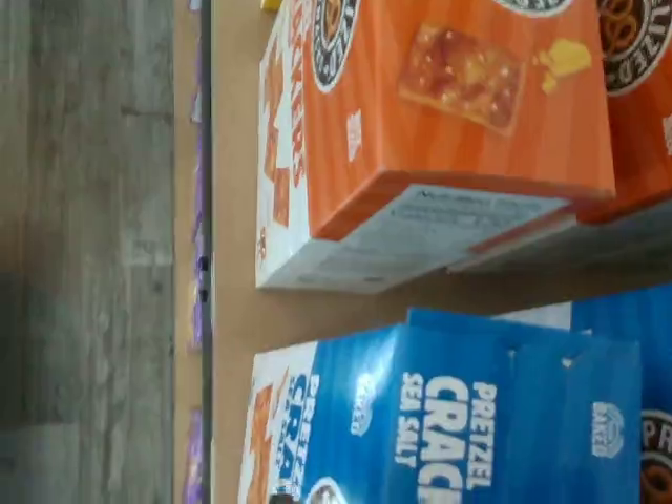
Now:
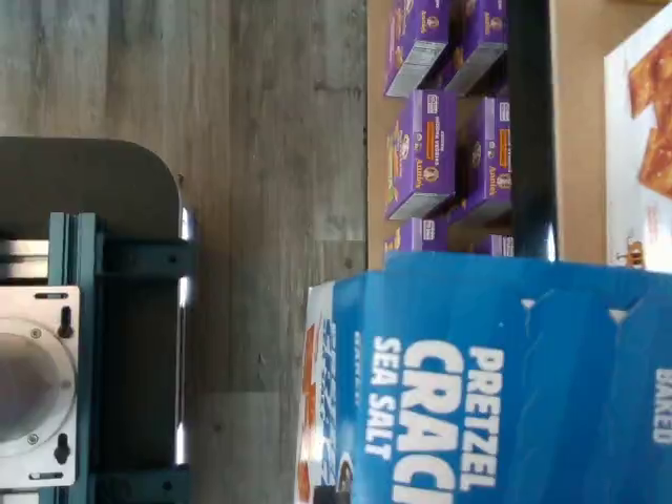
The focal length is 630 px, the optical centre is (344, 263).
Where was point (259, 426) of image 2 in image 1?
[56, 461]
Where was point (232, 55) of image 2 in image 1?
[32, 77]
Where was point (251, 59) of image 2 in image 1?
[53, 81]
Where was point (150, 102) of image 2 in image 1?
out of view
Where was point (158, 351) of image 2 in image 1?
out of view
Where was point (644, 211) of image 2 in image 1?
[263, 197]
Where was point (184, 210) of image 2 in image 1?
out of view
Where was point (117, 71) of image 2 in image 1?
out of view
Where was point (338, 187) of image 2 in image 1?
[147, 211]
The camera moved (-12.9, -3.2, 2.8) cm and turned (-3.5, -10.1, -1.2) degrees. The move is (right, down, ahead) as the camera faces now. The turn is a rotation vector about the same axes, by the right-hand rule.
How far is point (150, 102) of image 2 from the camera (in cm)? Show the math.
Match in image 1: out of view, so can't triangulate
Depth by eye: about 106.7 cm
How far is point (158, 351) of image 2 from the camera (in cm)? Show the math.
Match in image 1: out of view, so can't triangulate
Depth by eye: about 68.9 cm
